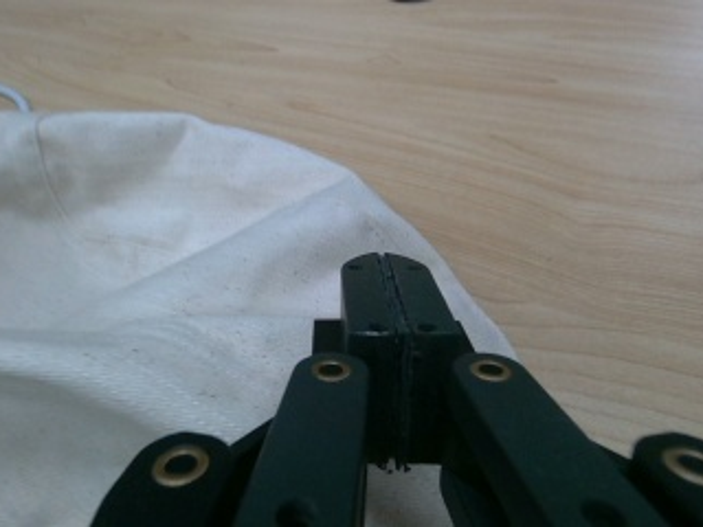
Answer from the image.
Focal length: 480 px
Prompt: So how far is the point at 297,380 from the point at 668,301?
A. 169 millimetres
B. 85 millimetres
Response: A.

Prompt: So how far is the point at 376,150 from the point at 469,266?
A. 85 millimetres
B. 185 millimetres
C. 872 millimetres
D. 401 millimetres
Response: A.

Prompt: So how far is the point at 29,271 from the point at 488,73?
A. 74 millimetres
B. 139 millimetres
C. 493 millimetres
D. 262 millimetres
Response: D.

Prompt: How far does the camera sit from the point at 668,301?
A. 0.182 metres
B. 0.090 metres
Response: A.

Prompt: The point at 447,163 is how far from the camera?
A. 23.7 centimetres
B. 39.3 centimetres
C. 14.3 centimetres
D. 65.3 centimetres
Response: A.

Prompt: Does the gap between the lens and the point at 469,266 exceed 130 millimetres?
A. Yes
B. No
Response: A.

